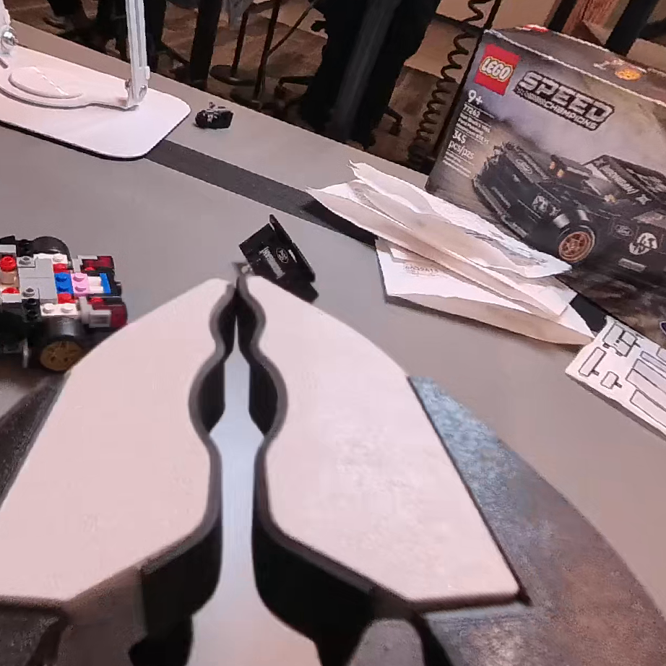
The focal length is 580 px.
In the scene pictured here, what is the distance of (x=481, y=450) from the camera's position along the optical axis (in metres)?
0.087

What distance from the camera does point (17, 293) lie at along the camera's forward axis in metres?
0.236

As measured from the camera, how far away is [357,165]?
1.607 feet

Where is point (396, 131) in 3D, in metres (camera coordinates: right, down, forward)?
(0.297, -1.017, 2.987)

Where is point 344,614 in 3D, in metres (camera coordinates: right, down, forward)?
(0.001, 0.033, 0.069)

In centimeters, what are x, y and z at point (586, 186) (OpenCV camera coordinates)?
(17.6, -10.7, 45.0)

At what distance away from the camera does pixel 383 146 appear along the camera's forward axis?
2787mm

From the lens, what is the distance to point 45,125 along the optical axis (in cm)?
41.6

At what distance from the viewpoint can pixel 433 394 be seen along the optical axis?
0.097 meters

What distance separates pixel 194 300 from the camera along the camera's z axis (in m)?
0.113

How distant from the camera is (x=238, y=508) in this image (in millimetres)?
229

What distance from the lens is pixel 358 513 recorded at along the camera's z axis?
7.5 cm
